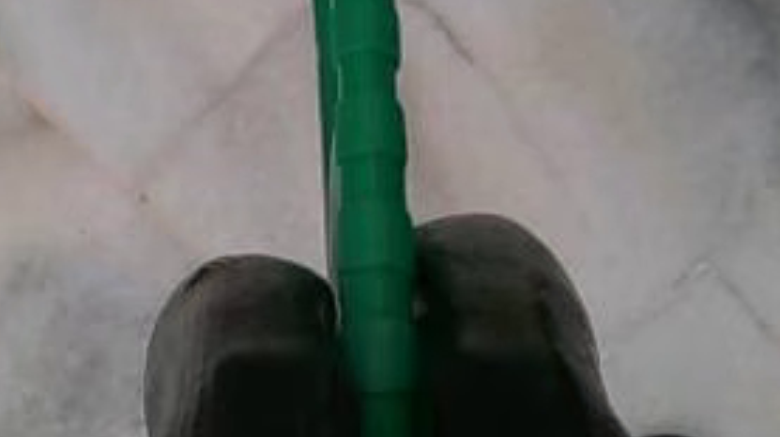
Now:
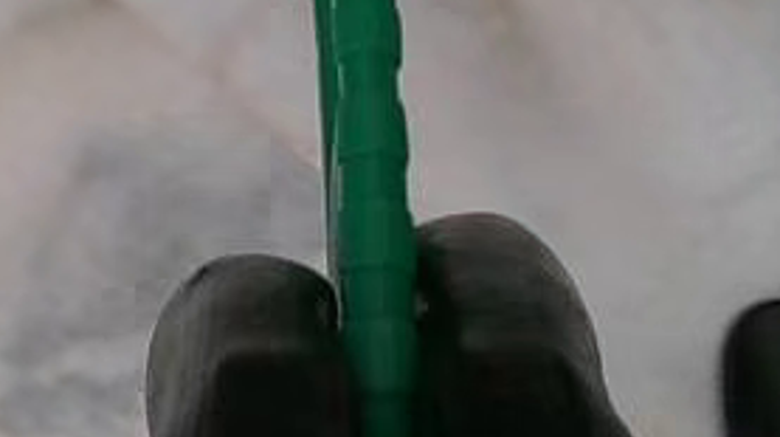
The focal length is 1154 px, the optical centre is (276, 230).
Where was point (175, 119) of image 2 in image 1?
[101, 238]
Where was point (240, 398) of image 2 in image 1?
on the gripper
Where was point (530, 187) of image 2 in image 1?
hidden
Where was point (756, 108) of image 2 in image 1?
[645, 248]
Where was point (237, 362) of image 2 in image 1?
on the gripper
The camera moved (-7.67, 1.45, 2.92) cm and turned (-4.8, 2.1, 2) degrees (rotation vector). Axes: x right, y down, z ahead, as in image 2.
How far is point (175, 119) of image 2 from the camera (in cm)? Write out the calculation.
Same point in image 1: (101, 238)
Lens distortion: small
Corrected for the turn = (101, 238) rotated by (4.8, -2.1, -2) degrees = (56, 148)
Disparity in x = 56 − 175 = -119 px
Pixels from centre = 56 − 276 = -220 px
Depth = (focal length × move right − pixels from centre × move ahead) / disparity = (1154 × (-7.67) − (-220) × 2.92) / (-119) = (-8851.18 − (-642.4)) / (-119) = -8208.78 / (-119) = 69.0 cm
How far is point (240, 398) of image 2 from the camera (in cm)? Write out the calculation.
Same point in image 1: it moves with the camera, so can't triangulate
Depth ≈ 6.9 cm
